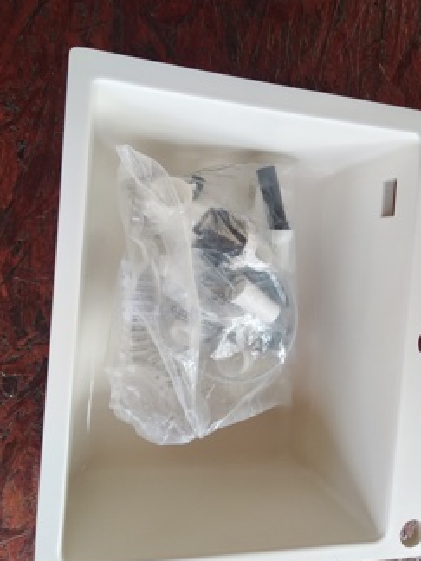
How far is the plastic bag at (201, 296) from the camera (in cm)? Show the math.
Edges: (196, 174), (183, 444)
Physical size ≈ 38.3 cm
Size in the image = √((196 − 183)² + (444 − 174)²) = 270 px
Focal length ≈ 520 px
Distance from the camera = focal length × physical size / size in the image = 520 × 38.3 / 270 = 73.8 cm
